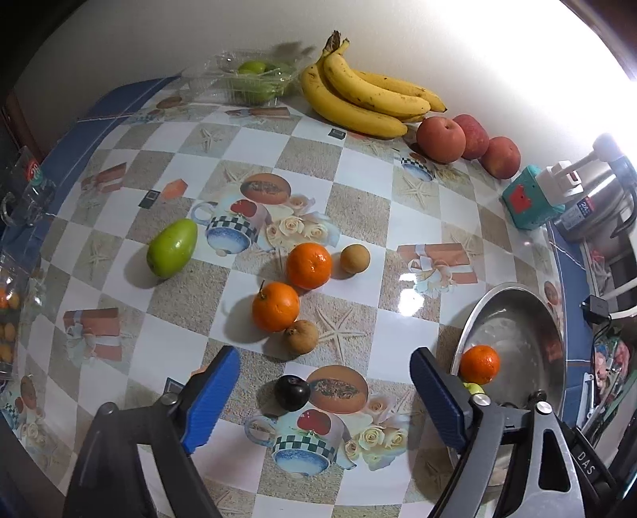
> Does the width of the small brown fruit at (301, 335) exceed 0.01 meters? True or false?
true
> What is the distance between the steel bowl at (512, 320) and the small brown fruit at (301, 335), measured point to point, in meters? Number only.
0.253
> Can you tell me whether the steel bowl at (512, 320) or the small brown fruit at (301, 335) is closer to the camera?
small brown fruit
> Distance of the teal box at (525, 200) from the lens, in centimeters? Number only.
26.1
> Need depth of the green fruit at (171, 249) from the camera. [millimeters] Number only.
166
